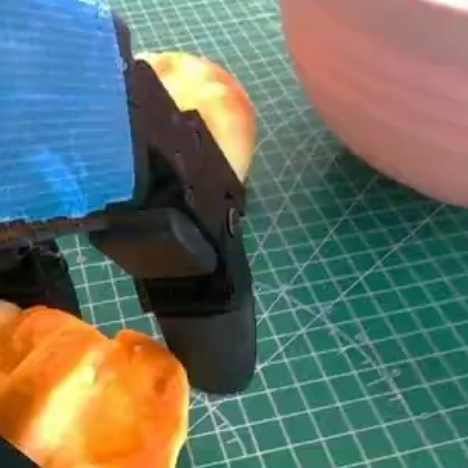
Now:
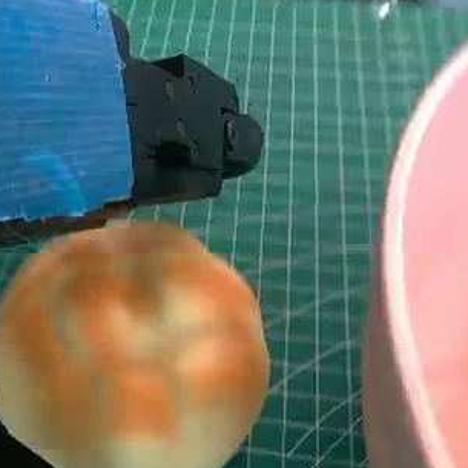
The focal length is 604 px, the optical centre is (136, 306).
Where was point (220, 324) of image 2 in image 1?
[217, 75]
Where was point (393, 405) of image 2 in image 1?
out of view
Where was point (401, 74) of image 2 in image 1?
out of view
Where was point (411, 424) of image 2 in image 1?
out of view
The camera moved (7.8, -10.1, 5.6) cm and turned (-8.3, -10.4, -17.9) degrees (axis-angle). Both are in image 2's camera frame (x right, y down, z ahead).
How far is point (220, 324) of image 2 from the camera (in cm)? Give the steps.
Same point in image 1: (217, 75)
Lens distortion: small
Without the rotation = (217, 75) rotated by (8.3, 10.4, 17.9) degrees = (433, 13)
Parallax in y = 13 - 324 = -311 px
Pixels from centre = 13 - 306 = -293 px
Depth = (focal length * move down - pixels from centre * move ahead) / parallax = (604 * (-10.1) - (-293) * 5.6) / (-311) = (-6100.4 - (-1640.8)) / (-311) = -4459.6 / (-311) = 14.3 cm
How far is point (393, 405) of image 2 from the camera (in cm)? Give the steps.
Same point in image 1: out of view, so can't triangulate
Depth by eye ≈ 8.4 cm
